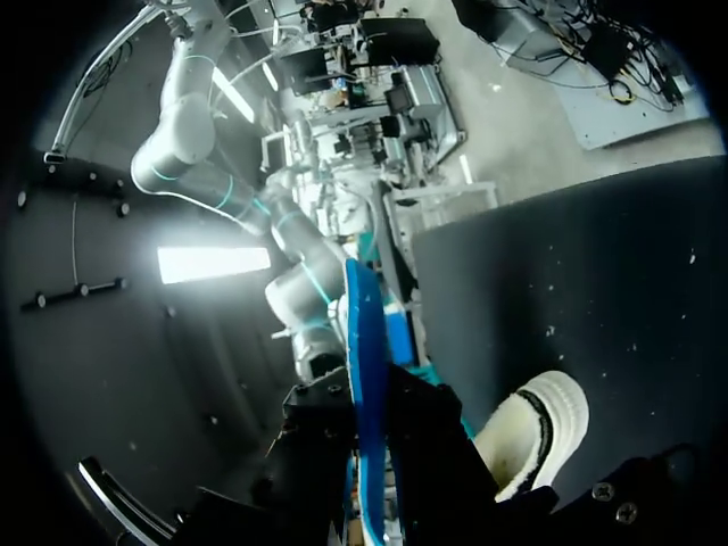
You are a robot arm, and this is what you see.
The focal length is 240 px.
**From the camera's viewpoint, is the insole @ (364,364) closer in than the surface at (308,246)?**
yes

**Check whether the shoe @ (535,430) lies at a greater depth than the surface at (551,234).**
no

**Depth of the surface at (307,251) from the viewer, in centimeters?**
44.9 cm.

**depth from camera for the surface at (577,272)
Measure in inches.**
About 4.7 in.

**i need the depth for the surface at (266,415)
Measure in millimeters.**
I'd say 3334 mm.

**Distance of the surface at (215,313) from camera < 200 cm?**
no

